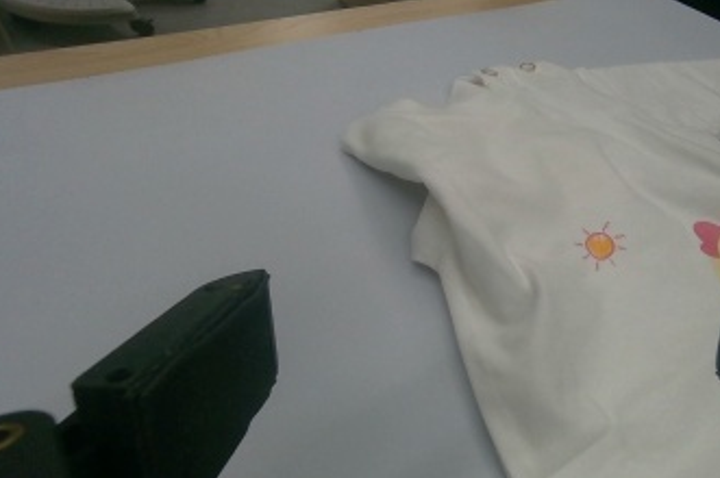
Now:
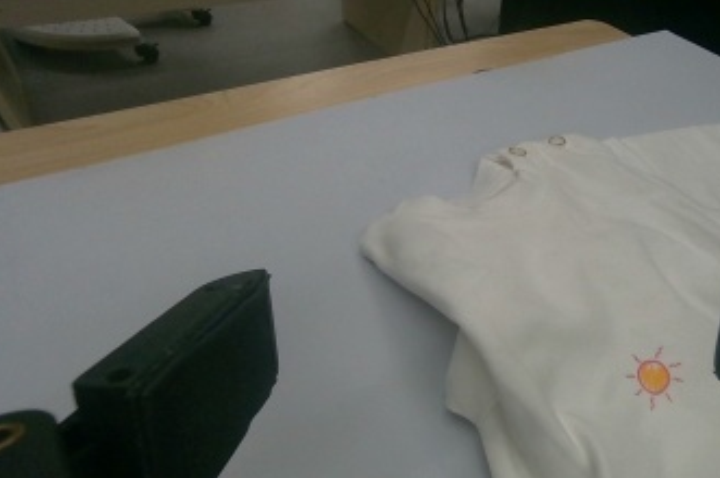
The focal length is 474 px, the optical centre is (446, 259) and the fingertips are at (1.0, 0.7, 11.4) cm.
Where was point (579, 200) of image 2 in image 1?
[544, 112]
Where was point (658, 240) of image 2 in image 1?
[614, 143]
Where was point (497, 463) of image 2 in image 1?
[452, 297]
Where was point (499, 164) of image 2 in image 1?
[472, 83]
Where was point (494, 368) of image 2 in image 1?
[454, 217]
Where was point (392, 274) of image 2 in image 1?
[368, 161]
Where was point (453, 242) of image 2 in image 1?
[422, 127]
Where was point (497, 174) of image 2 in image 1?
[469, 91]
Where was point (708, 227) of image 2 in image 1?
[661, 135]
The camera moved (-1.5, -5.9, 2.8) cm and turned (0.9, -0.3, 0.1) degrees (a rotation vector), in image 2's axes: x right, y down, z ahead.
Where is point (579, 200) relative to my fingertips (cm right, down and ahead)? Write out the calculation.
Same point in image 1: (544, 112)
Lens distortion: small
Without the rotation = (544, 112) rotated by (-0.9, 0.3, -0.1) degrees = (546, 120)
Shift in y = 120 - 200 = -80 px
Pixels from centre = 120 - 259 = -139 px
Depth = (focal length · move down - pixels from centre · move ahead) / shift = (474 · (-5.9) - (-139) · 2.8) / (-80) = (-2796.6 - (-389.2)) / (-80) = -2407.4 / (-80) = 30.1 cm
Right of the camera = (x - centre x) · depth / focal length = (579 - 446) · 30.1 / 474 = 8.4 cm
Down from the camera = (y - centre y) · depth / focal length = (200 - 259) · 30.1 / 474 = -3.7 cm
From the fingertips = (right, down, depth) - fingertips = (8.4, -3.7, 30.1) - (1.0, 0.7, 11.4) = (7.4, -4.4, 18.7) cm
If I closed now, would that point be between the fingertips? no
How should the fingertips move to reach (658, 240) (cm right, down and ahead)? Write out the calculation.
Same point in image 1: (614, 143)
Lens distortion: small
Without the rotation = (614, 143) rotated by (-0.9, 0.3, -0.1) degrees = (616, 150)
Shift in y = 150 - 240 = -90 px
Pixels from centre = 150 - 259 = -109 px
Depth = (focal length · move down - pixels from centre · move ahead) / shift = (474 · (-5.9) - (-109) · 2.8) / (-90) = (-2796.6 - (-305.2)) / (-90) = -2491.4 / (-90) = 27.7 cm
Right of the camera = (x - centre x) · depth / focal length = (658 - 446) · 27.7 / 474 = 12.4 cm
Down from the camera = (y - centre y) · depth / focal length = (240 - 259) · 27.7 / 474 = -1.1 cm
From the fingertips = (right, down, depth) - fingertips = (12.4, -1.1, 27.7) - (1.0, 0.7, 11.4) = (11.4, -1.8, 16.3) cm
If I closed now, would that point be between the fingertips? no
